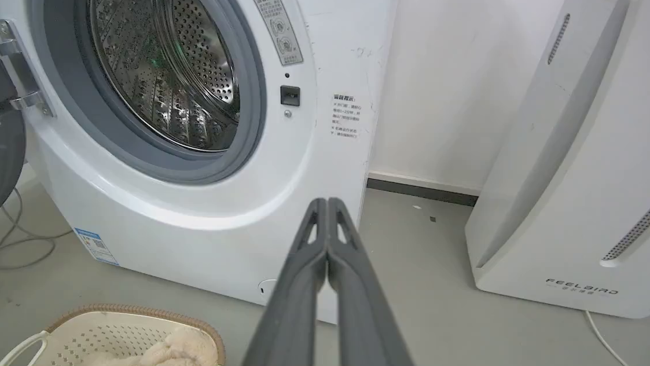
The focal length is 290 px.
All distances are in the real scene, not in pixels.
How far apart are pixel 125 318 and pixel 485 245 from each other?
72.6 centimetres

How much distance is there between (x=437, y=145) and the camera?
0.86m

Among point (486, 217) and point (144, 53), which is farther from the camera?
point (486, 217)

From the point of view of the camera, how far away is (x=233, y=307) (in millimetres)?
616

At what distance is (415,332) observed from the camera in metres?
0.60

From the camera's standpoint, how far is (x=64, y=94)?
1.344ft

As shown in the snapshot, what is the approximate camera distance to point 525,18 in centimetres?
64.0

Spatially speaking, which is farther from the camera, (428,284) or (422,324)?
(428,284)

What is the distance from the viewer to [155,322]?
0.45 m

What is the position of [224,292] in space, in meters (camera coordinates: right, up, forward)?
(-0.215, -0.235, 0.605)

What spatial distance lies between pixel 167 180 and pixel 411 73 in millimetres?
641

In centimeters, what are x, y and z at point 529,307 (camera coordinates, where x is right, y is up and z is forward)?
(47.8, -29.0, 65.0)

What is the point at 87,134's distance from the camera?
449 mm

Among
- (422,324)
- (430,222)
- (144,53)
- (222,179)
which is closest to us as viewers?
(222,179)

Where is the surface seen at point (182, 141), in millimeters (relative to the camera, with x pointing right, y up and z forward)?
(-264, 77, 527)

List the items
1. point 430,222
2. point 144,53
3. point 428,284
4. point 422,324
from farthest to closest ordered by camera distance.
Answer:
point 430,222, point 428,284, point 422,324, point 144,53

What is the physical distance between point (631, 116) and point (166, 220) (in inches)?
28.64

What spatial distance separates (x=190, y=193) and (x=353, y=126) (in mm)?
309

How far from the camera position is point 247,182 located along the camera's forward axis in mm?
426

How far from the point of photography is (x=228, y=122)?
487 mm

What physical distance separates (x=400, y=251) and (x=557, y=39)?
555 millimetres

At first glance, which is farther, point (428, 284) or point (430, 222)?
point (430, 222)

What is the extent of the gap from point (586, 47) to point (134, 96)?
727 mm
